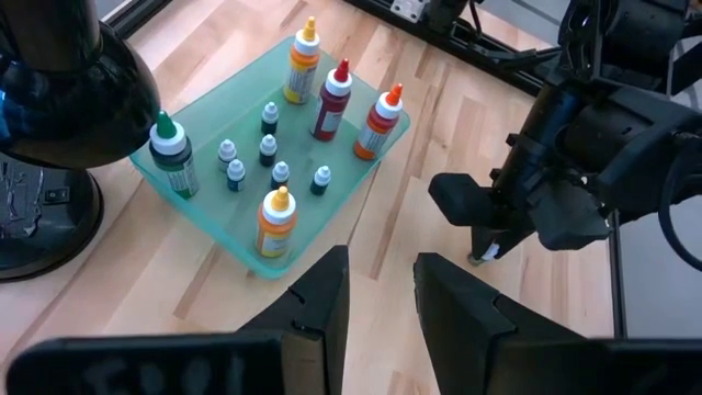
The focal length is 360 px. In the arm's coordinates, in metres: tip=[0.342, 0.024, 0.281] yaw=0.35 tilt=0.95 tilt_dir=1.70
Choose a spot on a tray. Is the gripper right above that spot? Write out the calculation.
Tray: pixel (210, 209)
Spot straight below the gripper: (281, 371)
Gap right in the picture ≈ -0.094 m
Gap up in the picture ≈ 0.154 m
Picture right, in the arm's axes = (cos(yaw), sin(yaw)) = (cos(0.35), sin(0.35)) = (0.939, 0.343)
Picture up, in the arm's axes = (-sin(yaw), cos(yaw)) = (-0.343, 0.939)
Move = gap right · picture right + gap up · picture up = -0.094 · (0.939, 0.343) + 0.154 · (-0.343, 0.939) = (-0.141, 0.112) m
Goal = tip + move = (0.342, 0.024) + (-0.141, 0.112) = (0.201, 0.136) m
Distance to move = √((-0.141)² + 0.112²) = 0.180 m
Lined up (within 0.02 m)? 0.180 ≥ 0.02, so no
